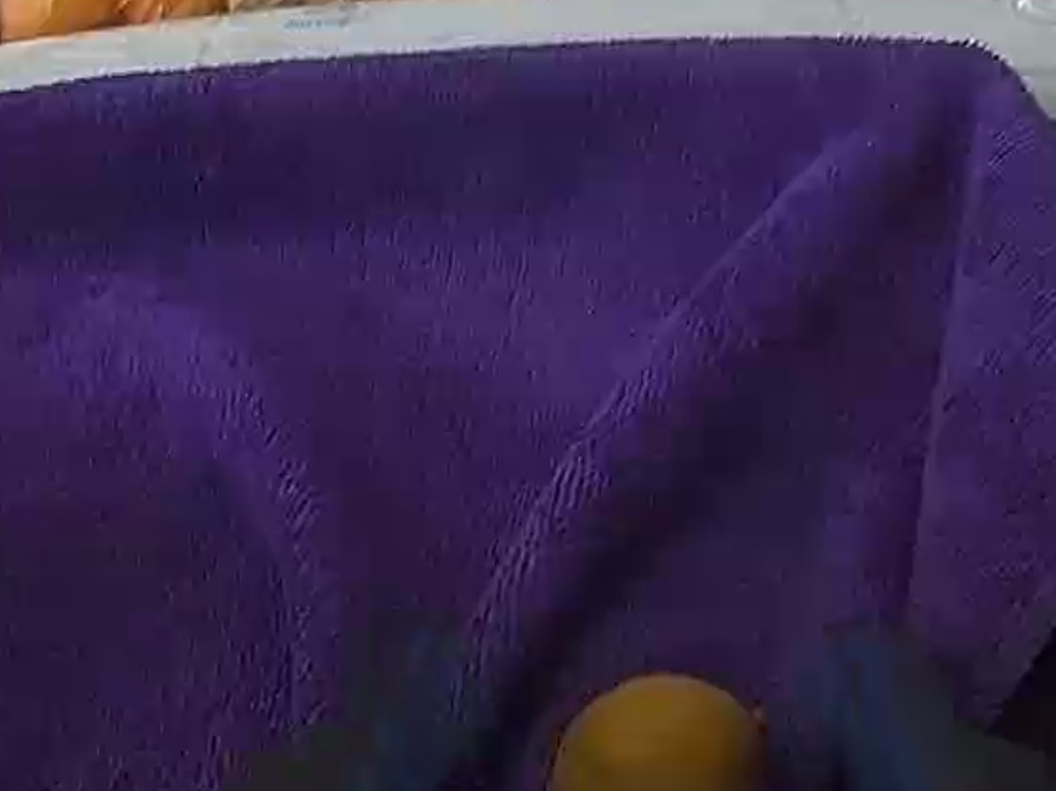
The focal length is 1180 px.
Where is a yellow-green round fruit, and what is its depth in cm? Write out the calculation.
Pixel: (655, 786)
Edges: (548, 780), (762, 780)
Apparent size = 762 - 548 = 214 px
Real size ≈ 2.3 cm
Depth = focal length * real size / apparent size = 1180 * 2.3 / 214 = 12.7 cm
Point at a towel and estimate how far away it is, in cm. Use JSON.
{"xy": [10, 459], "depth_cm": 17.9}
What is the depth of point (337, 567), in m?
0.154
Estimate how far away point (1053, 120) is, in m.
0.174
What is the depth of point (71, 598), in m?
0.160
